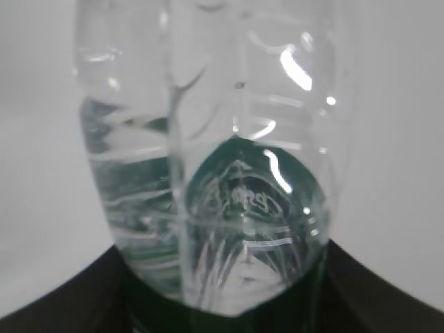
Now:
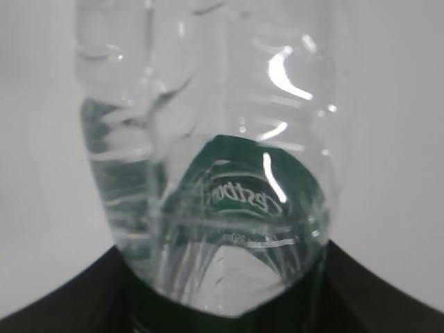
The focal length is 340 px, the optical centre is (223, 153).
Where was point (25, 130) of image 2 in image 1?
[38, 142]
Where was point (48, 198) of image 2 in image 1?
[66, 206]
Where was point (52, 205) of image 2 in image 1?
[70, 212]
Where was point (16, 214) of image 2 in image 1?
[37, 224]
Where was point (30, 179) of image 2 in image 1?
[47, 188]
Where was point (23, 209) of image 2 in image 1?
[43, 218]
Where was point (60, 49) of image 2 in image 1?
[66, 59]
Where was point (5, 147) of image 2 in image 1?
[21, 159]
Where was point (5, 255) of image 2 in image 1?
[29, 264]
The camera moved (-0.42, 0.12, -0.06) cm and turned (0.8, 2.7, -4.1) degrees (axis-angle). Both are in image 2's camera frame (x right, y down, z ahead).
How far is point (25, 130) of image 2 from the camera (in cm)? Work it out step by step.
Same point in image 1: (38, 142)
Lens distortion: small
Without the rotation = (38, 142) rotated by (-0.8, -2.7, 4.1) degrees = (18, 132)
Shift in x = 18 - 25 = -7 px, too small to triangulate
Depth: about 22.0 cm
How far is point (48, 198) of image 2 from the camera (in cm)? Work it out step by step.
Same point in image 1: (66, 206)
Lens distortion: small
Without the rotation = (66, 206) rotated by (-0.8, -2.7, 4.1) degrees = (42, 200)
Shift in x = 42 - 48 = -6 px, too small to triangulate
Depth: about 24.5 cm
